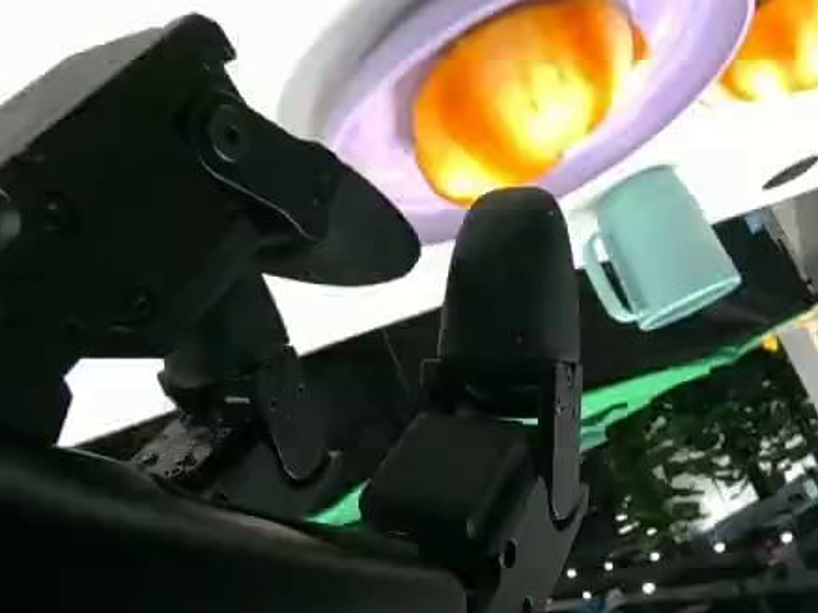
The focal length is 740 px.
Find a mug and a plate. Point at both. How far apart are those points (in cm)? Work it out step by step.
Mug: at (665, 249), depth ≈ 49.5 cm
Plate: at (705, 8), depth ≈ 30.2 cm
Difference across the image ≈ 7.0 cm
Depth difference = 49.5 − 30.2 = 19.3 cm
Straight-line distance = √(difference across the image² + depth difference²) = √(7.0² + 19.3²) = 20.5 cm
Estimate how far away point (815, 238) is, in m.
2.138
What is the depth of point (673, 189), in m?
0.509
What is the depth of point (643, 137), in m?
0.378
